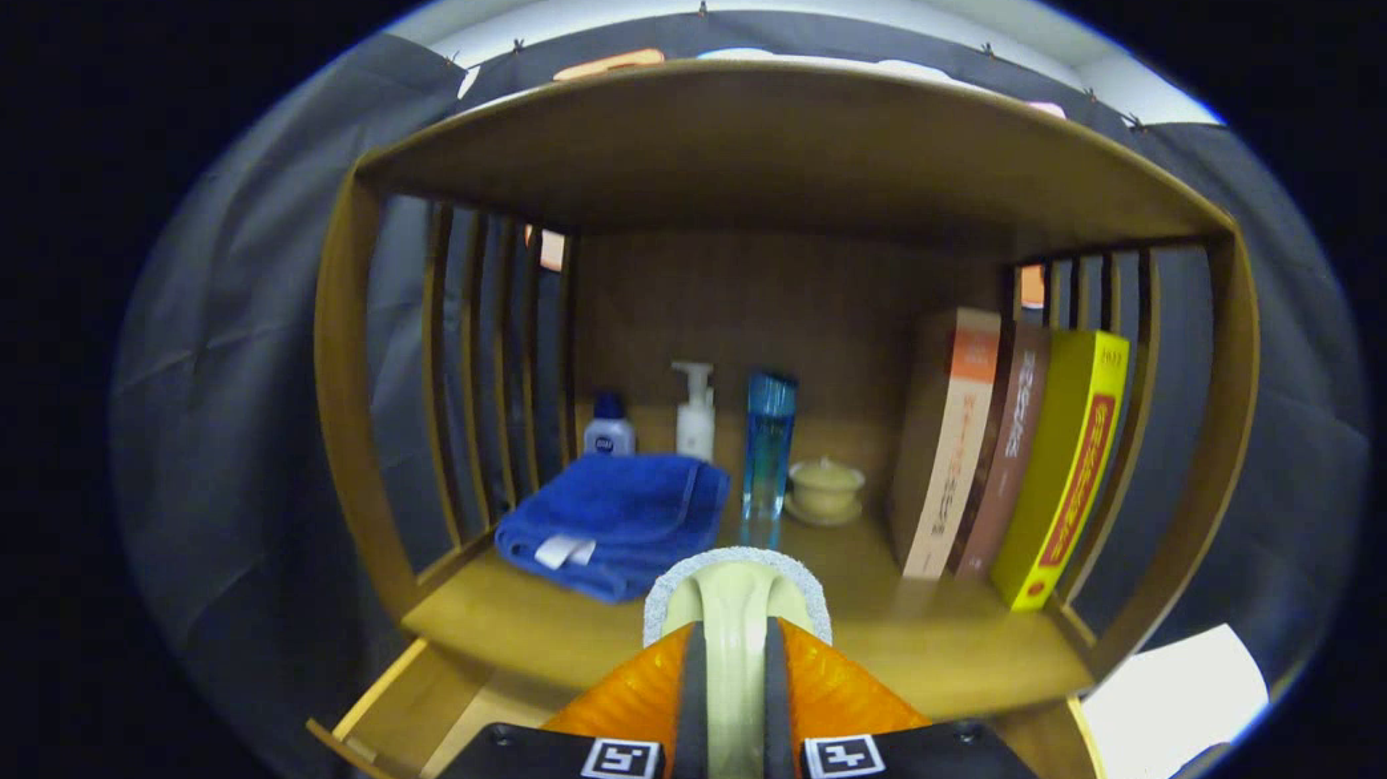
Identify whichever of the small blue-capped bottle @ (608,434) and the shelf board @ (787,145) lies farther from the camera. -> small blue-capped bottle
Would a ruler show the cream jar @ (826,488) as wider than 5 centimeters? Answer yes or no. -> Yes.
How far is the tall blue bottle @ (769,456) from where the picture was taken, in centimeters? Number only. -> 49.3
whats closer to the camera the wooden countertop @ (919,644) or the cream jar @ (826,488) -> wooden countertop
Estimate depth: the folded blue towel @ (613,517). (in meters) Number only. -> 0.353
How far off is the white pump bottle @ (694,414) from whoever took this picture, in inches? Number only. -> 19.7
